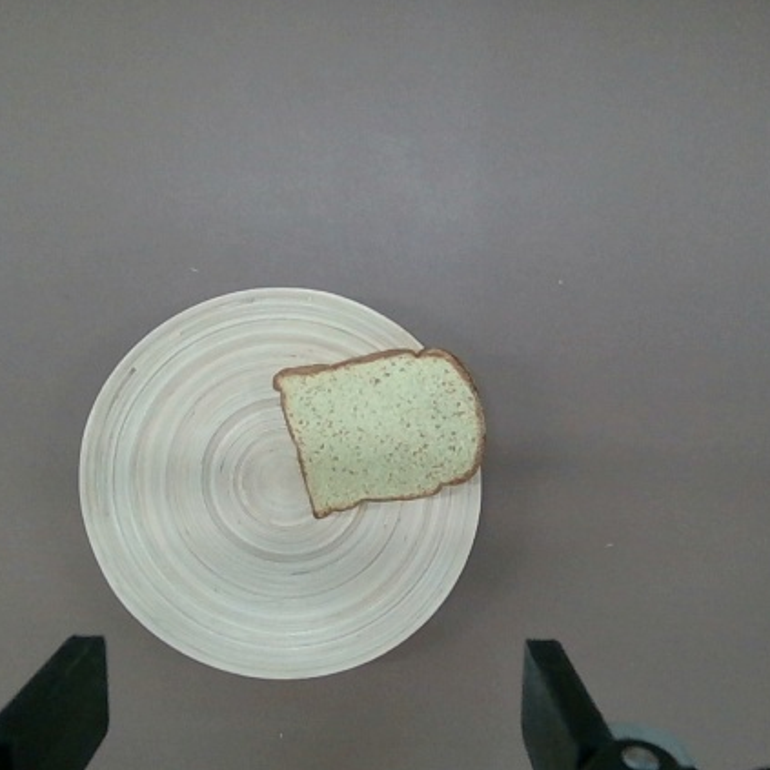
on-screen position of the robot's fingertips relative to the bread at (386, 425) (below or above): below
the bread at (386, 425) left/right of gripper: right
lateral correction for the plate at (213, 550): left
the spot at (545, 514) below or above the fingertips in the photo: above
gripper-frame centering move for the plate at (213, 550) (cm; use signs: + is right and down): (-10.8, 10.2)
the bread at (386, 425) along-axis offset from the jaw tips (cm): 34.9
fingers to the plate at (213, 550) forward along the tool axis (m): 0.388
